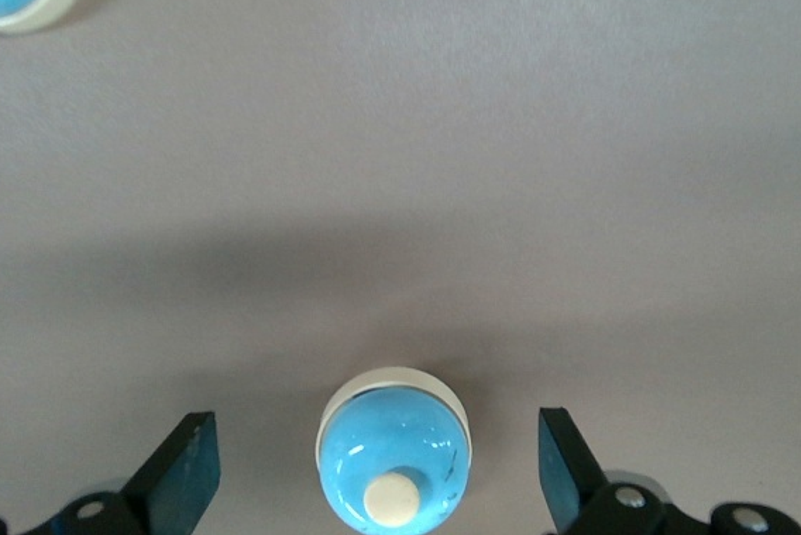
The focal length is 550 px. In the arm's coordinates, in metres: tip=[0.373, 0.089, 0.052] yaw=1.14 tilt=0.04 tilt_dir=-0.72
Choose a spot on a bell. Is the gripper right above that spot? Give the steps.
Bell: pixel (394, 470)
Where the gripper would land: (387, 342)
Offset right in the picture: about 0.003 m
Offset up in the picture: about -0.031 m
Picture right, in the arm's axes = (cos(yaw), sin(yaw)) = (cos(1.14), sin(1.14)) = (0.418, 0.909)
Picture up, in the arm's axes = (-sin(yaw), cos(yaw)) = (-0.909, 0.418)
Move = offset right * picture right + offset up * picture up = 0.003 * (0.418, 0.909) + (-0.031) * (-0.909, 0.418) = (0.029, -0.010) m
New position = tip + move = (0.373, 0.089) + (0.029, -0.010) = (0.402, 0.079) m
Distance to move = sqrt(0.029^2 + (-0.010)^2) = 0.031 m
Lined up (within 0.02 m)? 0.031 >= 0.02, so no
